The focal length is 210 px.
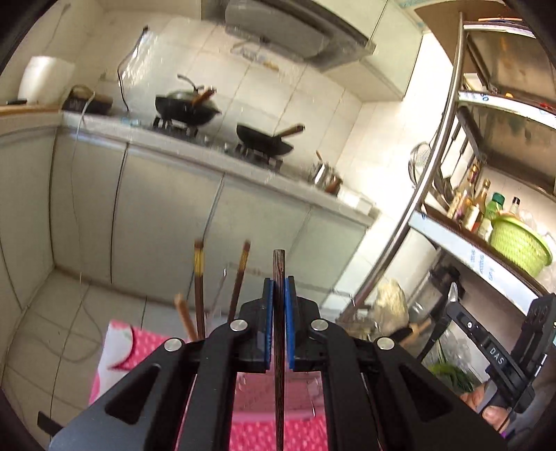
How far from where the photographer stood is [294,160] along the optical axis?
136.5 centimetres

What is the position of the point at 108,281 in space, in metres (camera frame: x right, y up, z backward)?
(-0.804, -0.249, -0.753)

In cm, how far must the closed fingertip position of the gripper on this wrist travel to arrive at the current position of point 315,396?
31.3

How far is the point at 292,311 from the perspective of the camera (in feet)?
0.287

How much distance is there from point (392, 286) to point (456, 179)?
1.959 ft

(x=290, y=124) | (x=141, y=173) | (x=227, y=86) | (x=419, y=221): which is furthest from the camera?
(x=290, y=124)

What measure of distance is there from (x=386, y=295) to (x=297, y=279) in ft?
2.089

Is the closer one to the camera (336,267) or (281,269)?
(281,269)

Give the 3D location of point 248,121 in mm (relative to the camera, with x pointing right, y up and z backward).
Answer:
(-177, 649, -1172)

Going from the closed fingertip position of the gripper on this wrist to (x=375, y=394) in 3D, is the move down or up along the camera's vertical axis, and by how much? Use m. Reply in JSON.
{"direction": "down", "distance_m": 0.021}

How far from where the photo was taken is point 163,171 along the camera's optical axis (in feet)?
2.165

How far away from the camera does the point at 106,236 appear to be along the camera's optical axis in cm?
67.1

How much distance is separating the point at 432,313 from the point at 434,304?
2.8cm

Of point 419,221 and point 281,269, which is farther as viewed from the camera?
point 419,221

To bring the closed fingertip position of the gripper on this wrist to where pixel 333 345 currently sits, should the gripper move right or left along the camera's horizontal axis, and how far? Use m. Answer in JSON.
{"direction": "right", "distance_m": 0.020}

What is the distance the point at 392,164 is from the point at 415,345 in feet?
2.961

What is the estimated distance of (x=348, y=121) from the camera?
53.04 inches

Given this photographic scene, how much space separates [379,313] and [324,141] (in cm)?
122.0

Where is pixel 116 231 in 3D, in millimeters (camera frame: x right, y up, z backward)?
(-651, -11, -680)

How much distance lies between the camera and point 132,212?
0.677 meters

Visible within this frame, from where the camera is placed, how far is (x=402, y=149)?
0.948 meters

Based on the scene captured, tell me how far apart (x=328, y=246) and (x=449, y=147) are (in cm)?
76.8

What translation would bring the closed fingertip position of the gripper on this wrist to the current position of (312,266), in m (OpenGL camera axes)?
(0.174, -0.155, -0.926)

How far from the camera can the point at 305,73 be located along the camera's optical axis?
43.96 inches

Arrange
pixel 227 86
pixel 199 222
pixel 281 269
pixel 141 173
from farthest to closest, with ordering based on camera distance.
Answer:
1. pixel 227 86
2. pixel 199 222
3. pixel 141 173
4. pixel 281 269

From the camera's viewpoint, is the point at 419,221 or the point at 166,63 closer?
the point at 419,221

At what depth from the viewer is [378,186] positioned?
3.488ft
